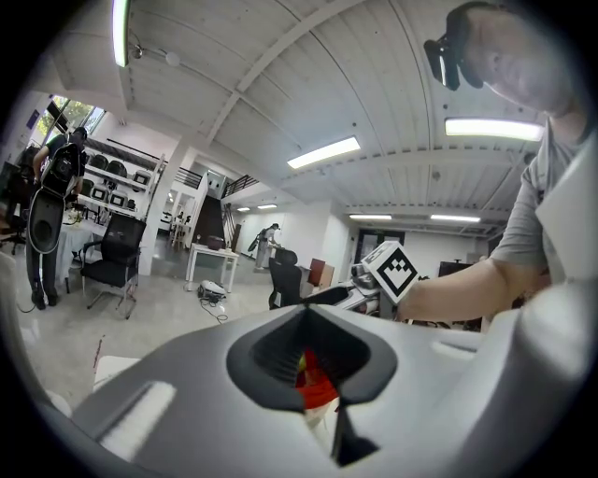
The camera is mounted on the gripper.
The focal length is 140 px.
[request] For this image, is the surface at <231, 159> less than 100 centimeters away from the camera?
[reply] no
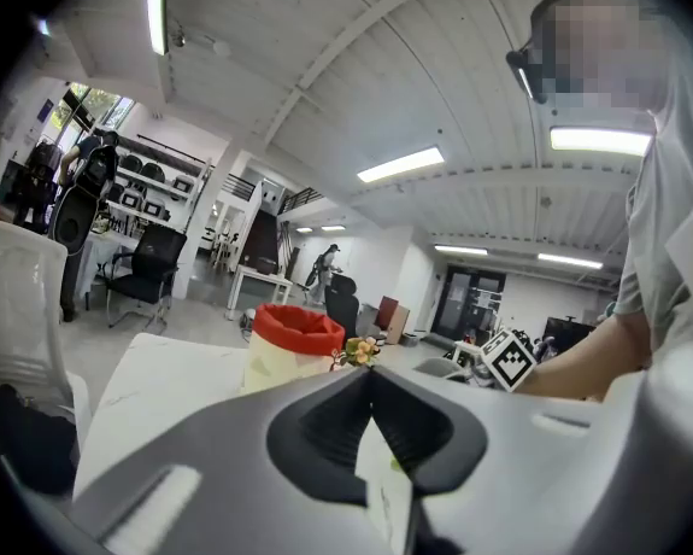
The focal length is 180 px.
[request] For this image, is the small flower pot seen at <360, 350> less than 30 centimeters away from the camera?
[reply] no
